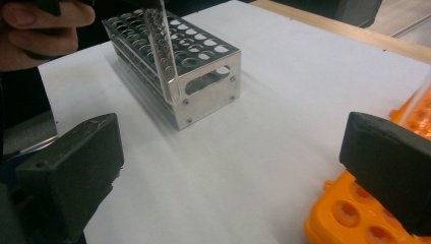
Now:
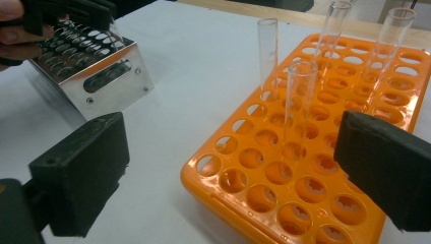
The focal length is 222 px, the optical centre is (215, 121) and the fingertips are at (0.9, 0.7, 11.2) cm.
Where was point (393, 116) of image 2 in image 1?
out of view
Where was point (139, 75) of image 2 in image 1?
[232, 83]
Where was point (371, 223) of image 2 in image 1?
out of view
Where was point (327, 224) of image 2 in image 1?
out of view
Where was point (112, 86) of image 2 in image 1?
[207, 91]
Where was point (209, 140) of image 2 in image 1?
[340, 183]
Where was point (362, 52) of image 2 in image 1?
out of view
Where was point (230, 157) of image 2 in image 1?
[370, 209]
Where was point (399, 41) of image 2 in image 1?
out of view
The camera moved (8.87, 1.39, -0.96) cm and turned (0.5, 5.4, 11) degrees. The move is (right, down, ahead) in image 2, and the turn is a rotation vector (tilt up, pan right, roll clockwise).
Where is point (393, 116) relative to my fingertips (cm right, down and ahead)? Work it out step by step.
Same point in image 1: out of view, so can't triangulate
Depth ≈ 17.1 cm
Right of the camera ≈ 13.9 cm
Down from the camera ≈ -0.4 cm
Offset = (right, down, depth) - fingertips = (13.9, -0.4, 17.1) - (0.9, 0.7, 11.2) = (13.0, -1.1, 5.9) cm
Between the fingers? no
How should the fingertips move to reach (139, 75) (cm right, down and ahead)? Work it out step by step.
Same point in image 1: (232, 83)
Lens distortion: small
With the camera's turn undone = (232, 83) rotated by (-0.5, -5.4, -11) degrees = (204, 84)
Shift in x = 204 - 139 = 65 px
Pixels from centre = 204 - 215 = -11 px
Depth = (focal length * move right - pixels from centre * move ahead) / shift = (222 * 8.87 - (-11) * (-0.96)) / 65 = (1969.14 - 10.56) / 65 = 1958.58 / 65 = 30.1 cm
Right of the camera = (x - centre x) * depth / focal length = (139 - 215) * 30.1 / 222 = -10.3 cm
Down from the camera = (y - centre y) * depth / focal length = (75 - 121) * 30.1 / 222 = -6.2 cm
Offset = (right, down, depth) - fingertips = (-10.3, -6.2, 30.1) - (0.9, 0.7, 11.2) = (-11.2, -6.9, 18.9) cm
Between the fingers? no
